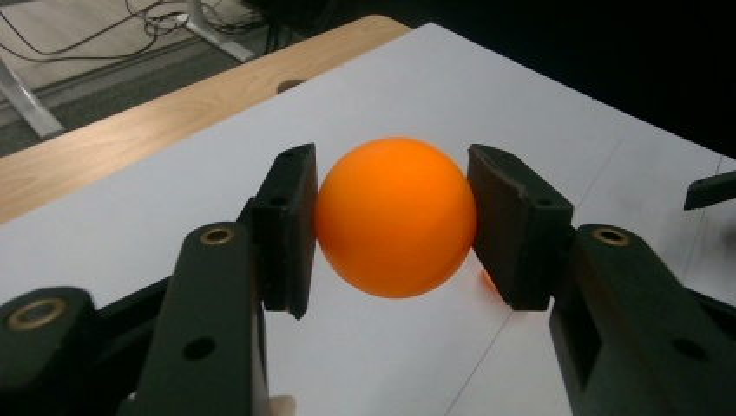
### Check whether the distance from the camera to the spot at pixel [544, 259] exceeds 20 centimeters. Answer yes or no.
no

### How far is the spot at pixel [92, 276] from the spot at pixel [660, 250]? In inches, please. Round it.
It's about 17 inches.

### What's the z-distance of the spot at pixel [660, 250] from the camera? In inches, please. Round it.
13 inches.

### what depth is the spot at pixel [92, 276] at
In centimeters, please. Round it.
About 24 centimeters from the camera.

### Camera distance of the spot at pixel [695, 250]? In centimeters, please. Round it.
Maybe 32 centimeters.

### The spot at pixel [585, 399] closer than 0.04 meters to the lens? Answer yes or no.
no

